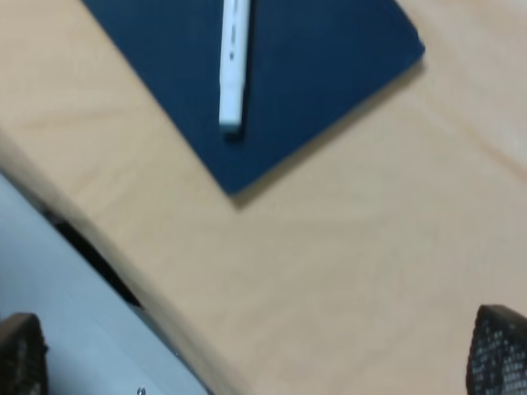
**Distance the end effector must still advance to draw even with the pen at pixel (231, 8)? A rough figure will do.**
Around 26 centimetres

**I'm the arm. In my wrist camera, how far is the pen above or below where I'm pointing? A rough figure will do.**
Up 6 centimetres

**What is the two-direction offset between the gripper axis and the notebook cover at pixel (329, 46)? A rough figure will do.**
Right 6 centimetres, up 4 centimetres

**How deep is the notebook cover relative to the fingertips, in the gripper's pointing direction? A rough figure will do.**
Around 26 centimetres

